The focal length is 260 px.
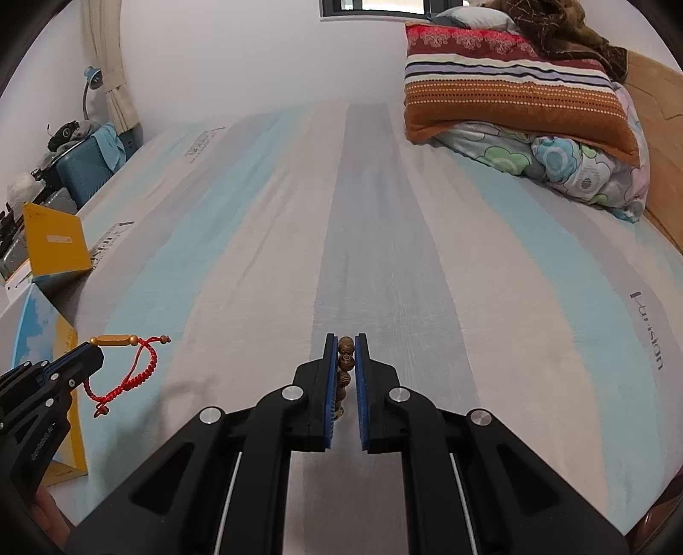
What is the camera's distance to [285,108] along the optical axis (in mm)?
910

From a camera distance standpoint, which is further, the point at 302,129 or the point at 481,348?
the point at 302,129

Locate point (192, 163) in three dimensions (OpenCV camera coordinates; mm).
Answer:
(-489, -359, 662)

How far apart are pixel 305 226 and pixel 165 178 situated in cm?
58.8

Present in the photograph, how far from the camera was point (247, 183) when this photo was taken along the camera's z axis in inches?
20.18

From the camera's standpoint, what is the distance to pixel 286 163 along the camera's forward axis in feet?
1.88

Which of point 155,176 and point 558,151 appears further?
point 155,176

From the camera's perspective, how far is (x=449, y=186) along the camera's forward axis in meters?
0.48

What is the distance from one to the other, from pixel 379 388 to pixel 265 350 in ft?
0.61

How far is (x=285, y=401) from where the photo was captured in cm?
6.9

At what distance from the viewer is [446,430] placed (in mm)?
61

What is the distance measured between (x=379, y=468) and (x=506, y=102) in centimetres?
70.7

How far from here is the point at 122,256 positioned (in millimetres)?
363

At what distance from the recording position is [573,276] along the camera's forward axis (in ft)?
0.94

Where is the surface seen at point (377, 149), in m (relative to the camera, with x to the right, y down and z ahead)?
(0.072, -0.328, 0.613)

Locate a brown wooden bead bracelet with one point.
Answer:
(345, 361)

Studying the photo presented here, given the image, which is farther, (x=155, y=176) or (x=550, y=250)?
(x=155, y=176)

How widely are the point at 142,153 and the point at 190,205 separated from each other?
73.7cm
